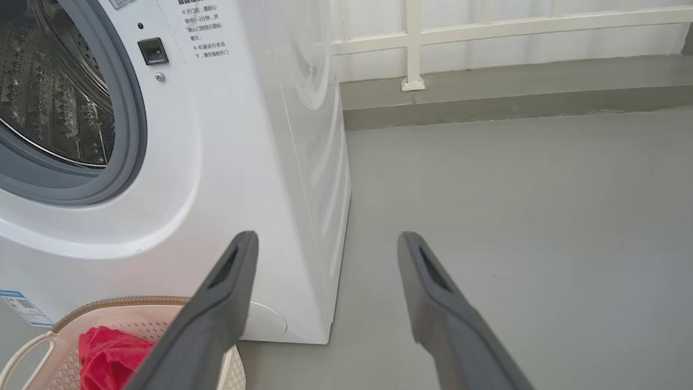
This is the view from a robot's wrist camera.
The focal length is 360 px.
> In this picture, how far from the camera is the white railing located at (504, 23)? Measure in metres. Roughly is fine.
The white railing located at (504, 23) sits about 1.06 metres away.
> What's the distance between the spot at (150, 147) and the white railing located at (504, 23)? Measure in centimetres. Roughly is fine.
That's roughly 107 centimetres.
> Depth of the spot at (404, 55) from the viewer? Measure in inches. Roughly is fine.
The camera is 45 inches from the spot at (404, 55).
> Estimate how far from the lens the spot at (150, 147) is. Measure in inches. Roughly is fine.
Roughly 14 inches.
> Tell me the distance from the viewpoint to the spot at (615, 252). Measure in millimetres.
The camera is 648 millimetres from the spot at (615, 252).
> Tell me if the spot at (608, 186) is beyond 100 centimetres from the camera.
no
